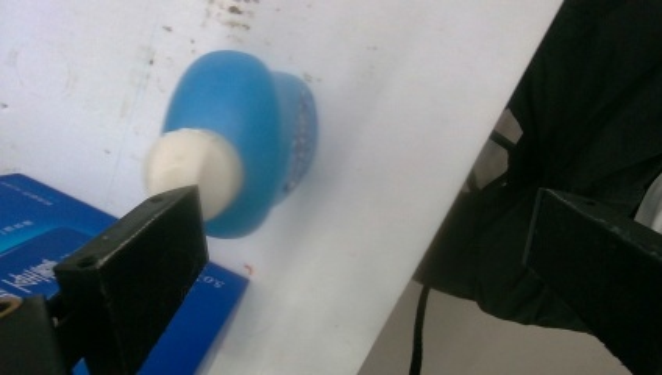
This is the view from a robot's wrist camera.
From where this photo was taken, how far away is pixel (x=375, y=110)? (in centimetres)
29.2

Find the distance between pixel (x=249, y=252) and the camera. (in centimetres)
32.8

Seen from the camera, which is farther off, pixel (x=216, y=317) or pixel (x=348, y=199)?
pixel (x=348, y=199)

